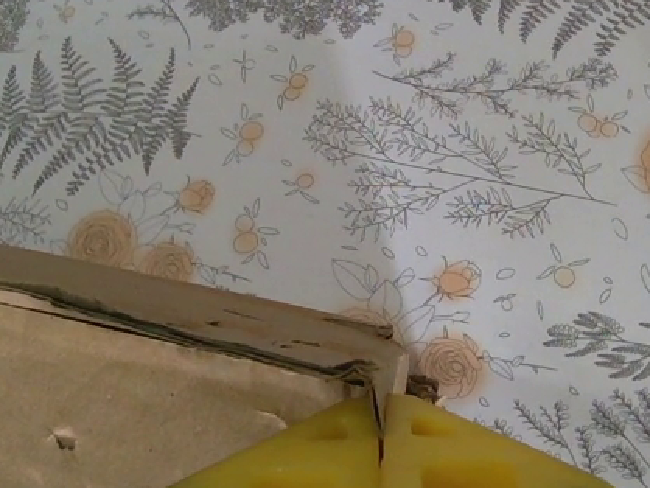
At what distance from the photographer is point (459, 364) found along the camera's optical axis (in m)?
0.266

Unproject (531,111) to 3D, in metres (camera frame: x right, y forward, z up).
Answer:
(0.102, 0.289, 0.066)

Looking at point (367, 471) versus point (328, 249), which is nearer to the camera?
point (367, 471)

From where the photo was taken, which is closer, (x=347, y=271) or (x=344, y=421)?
(x=344, y=421)

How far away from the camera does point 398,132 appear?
302 millimetres

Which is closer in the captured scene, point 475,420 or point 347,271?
point 475,420

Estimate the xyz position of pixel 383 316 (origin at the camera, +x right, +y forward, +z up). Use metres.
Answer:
(0.027, 0.279, -0.033)

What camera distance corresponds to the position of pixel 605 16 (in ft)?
0.961

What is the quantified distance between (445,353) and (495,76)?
140 mm

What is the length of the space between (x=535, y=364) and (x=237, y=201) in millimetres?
163

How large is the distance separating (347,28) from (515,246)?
15.1cm

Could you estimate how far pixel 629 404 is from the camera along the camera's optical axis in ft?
0.803

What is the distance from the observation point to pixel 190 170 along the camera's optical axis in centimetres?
32.5

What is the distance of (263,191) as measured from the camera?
31.1 cm

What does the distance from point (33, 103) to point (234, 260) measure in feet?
0.543

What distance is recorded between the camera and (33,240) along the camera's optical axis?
13.20 inches

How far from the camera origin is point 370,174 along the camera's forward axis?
0.983 ft

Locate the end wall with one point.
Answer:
(336, 348)
